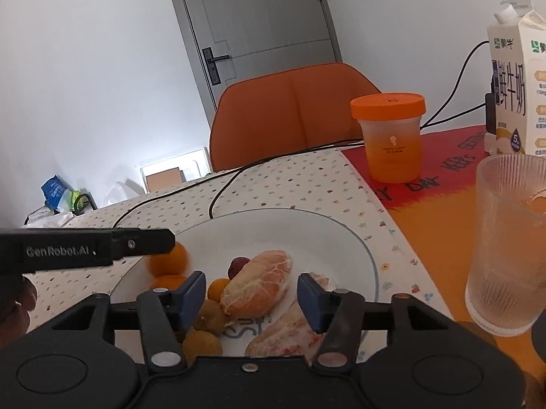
Operator: Which direction word would mislead someone about where the orange near (171,263) is relative to the peeled segment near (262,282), right or left?
A. right B. left
Robot: A. right
Operator: If you trim the photo inward from its left edge, which gets cut off first, the orange near (171,263) or the peeled segment?
A. the peeled segment B. the orange
Robot: B. the orange
